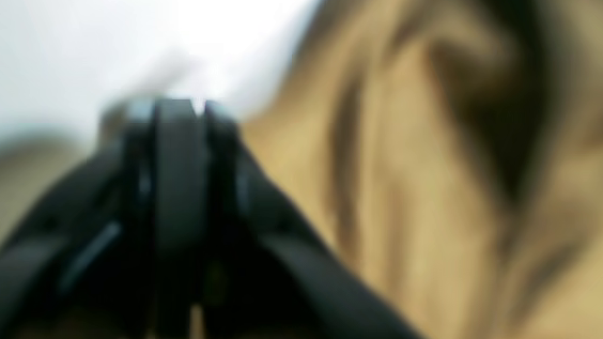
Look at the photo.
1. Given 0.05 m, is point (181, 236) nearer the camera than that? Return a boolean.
False
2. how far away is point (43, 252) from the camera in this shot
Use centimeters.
7.4 cm.
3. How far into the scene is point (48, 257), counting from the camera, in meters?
0.073 m.
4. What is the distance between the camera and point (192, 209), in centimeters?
9.6 cm.
